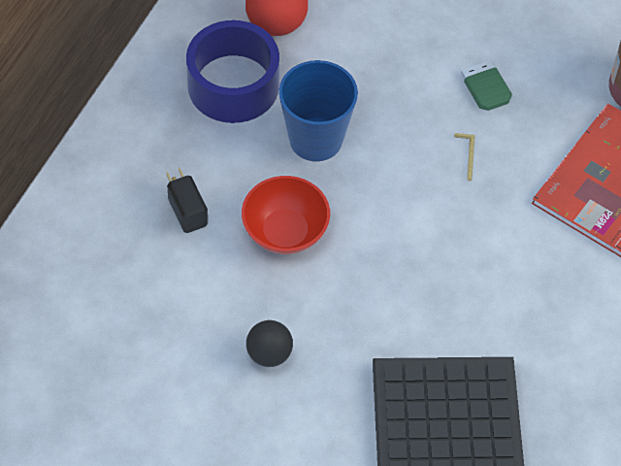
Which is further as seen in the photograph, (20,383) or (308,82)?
(308,82)

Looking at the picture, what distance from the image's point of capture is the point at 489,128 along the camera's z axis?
5.625 ft

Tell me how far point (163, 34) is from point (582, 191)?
462mm

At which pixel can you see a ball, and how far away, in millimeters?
(269, 343), 1536 millimeters

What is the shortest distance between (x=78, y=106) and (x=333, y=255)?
63.3cm

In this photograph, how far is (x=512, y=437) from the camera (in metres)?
1.523

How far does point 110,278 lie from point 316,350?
8.26 inches

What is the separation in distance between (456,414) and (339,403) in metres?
0.108

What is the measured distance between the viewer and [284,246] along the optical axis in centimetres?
163.2

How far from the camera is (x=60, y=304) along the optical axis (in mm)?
1597

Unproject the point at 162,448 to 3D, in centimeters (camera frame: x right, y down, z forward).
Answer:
(-13.3, 19.3, 152.4)

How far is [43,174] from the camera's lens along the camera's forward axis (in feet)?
5.486

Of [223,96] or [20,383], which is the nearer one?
[20,383]

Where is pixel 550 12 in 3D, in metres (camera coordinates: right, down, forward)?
(0.253, -0.233, 1.794)

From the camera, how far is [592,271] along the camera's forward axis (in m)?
1.631

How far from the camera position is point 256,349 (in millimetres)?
1539

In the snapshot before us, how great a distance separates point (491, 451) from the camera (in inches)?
59.54

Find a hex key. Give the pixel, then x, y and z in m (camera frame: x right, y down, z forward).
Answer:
(470, 152), at (0.159, -0.080, 1.693)

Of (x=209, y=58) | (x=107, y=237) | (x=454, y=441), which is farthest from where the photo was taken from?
(x=209, y=58)
